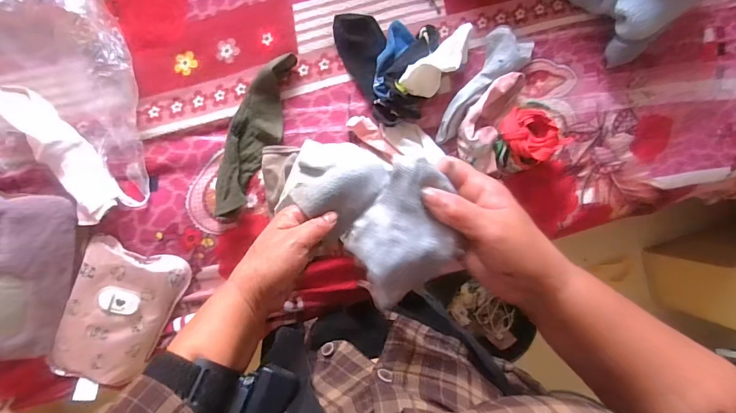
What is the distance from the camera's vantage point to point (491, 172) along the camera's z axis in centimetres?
72.6

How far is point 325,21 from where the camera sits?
0.699 m

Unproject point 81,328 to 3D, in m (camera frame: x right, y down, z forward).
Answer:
(-0.450, 0.192, 0.647)

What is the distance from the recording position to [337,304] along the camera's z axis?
741mm

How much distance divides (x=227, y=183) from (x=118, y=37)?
28.0cm

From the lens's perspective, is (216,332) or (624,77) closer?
(216,332)

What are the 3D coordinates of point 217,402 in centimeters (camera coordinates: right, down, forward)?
(-10.9, 14.3, 30.0)

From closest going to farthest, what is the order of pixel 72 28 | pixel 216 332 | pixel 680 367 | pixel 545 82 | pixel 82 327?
pixel 680 367 → pixel 216 332 → pixel 72 28 → pixel 82 327 → pixel 545 82

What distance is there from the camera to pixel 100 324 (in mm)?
655

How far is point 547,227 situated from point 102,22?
824 mm

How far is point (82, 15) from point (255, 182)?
0.335 metres

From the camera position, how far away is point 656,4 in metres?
0.643

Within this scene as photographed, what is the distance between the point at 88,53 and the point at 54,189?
25.4cm

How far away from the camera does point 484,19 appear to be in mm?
729

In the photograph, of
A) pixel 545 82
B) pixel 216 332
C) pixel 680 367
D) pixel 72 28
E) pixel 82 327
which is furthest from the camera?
pixel 545 82

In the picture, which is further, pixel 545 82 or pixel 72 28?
pixel 545 82

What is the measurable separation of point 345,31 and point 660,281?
129.0 centimetres

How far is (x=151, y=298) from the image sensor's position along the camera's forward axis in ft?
2.224

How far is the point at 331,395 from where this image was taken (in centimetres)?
29.9

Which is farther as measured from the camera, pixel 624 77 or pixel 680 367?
pixel 624 77

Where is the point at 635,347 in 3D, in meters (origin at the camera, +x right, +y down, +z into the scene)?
(0.172, 0.091, 0.265)

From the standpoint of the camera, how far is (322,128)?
70.3 cm

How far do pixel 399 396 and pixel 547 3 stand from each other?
0.729 metres
